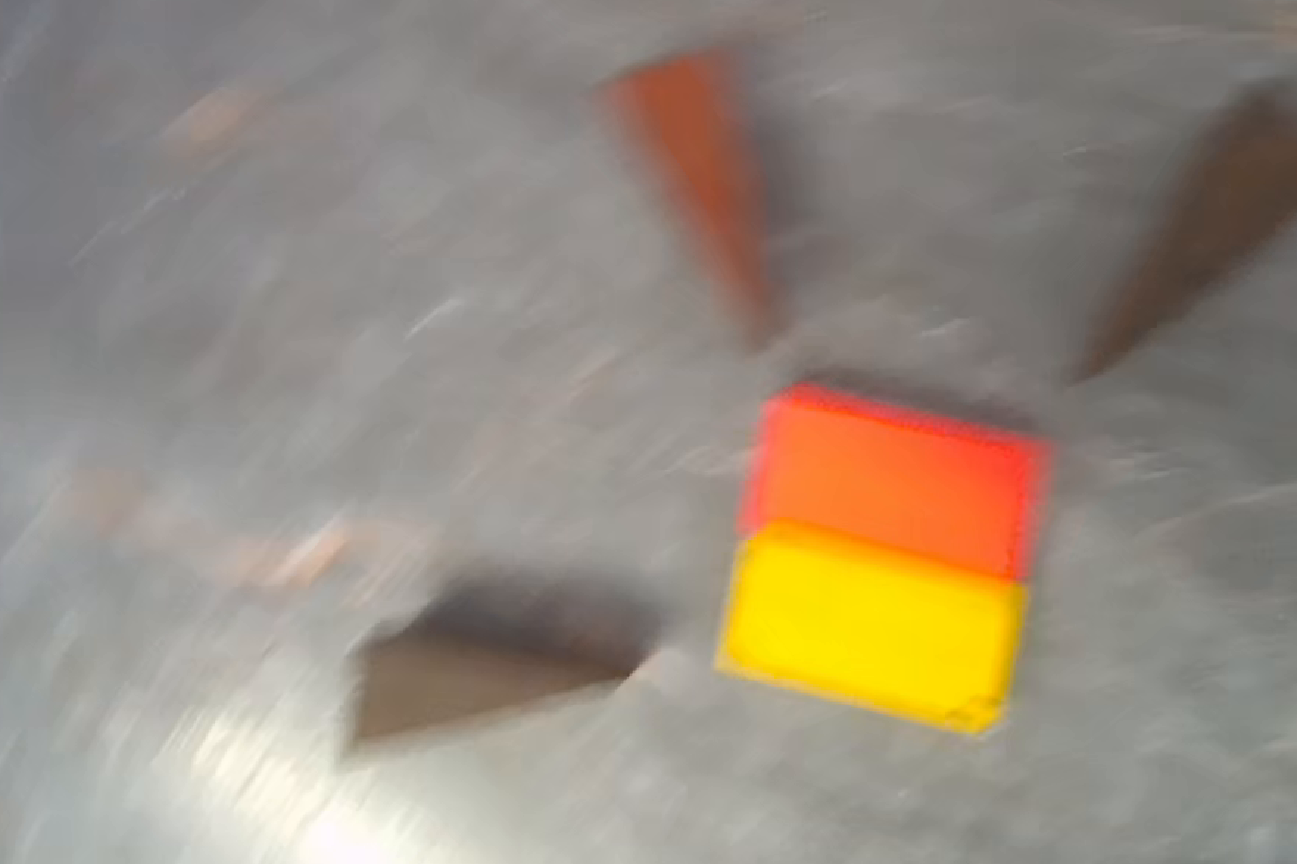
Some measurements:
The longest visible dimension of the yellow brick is 6 cm.
